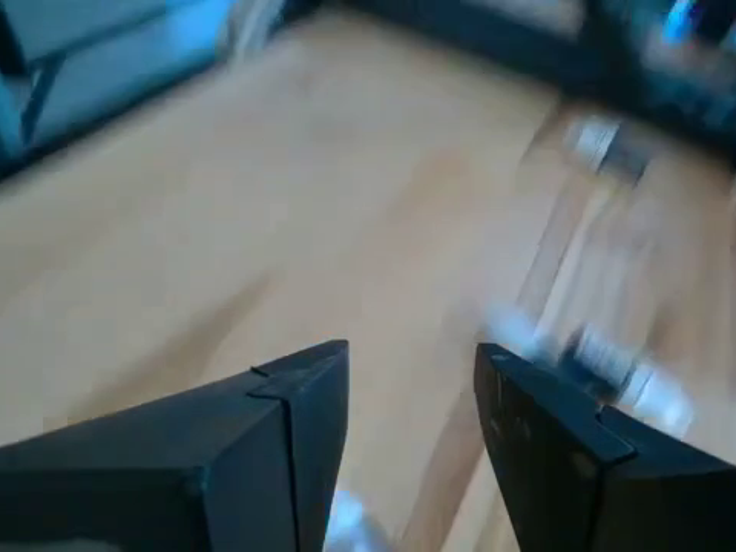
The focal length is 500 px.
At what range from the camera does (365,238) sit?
0.230 m

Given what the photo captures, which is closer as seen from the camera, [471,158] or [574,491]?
[574,491]

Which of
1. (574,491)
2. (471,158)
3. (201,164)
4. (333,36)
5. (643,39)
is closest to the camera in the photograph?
(574,491)

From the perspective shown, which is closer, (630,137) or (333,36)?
(630,137)

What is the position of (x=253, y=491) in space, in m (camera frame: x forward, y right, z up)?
(0.047, -0.011, -0.020)

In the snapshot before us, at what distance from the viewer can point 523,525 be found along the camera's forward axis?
0.082m

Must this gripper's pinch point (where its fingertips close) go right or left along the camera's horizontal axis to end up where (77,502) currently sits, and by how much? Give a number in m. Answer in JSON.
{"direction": "left", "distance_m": 0.032}

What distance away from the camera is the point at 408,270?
221mm

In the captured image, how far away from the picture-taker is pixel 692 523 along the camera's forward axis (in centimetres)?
4.5

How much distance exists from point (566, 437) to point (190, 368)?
143 mm

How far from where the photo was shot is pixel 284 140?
0.270 meters

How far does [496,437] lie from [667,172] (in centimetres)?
27.6

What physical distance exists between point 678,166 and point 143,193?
307mm

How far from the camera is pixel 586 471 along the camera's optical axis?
62mm

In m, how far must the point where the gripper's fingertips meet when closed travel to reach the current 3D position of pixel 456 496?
0.076

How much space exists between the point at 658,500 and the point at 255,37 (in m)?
0.347

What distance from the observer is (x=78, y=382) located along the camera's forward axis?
0.552 ft

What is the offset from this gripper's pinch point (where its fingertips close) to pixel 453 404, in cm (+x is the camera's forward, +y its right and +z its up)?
(7.3, 2.0, -2.8)

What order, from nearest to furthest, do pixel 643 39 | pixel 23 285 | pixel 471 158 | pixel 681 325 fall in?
pixel 23 285 < pixel 681 325 < pixel 471 158 < pixel 643 39

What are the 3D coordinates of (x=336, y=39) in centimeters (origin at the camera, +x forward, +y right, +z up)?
(35.2, -2.2, 16.8)

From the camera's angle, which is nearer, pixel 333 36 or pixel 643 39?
pixel 643 39

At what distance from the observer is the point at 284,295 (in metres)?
0.203

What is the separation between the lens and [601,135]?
31.5cm

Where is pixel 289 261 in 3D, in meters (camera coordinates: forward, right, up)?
(0.215, -0.034, 0.006)

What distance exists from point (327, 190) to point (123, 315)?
0.360 feet

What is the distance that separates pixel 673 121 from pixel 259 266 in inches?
11.03

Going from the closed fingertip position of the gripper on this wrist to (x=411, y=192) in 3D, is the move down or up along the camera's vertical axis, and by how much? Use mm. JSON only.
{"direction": "up", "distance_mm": 62}
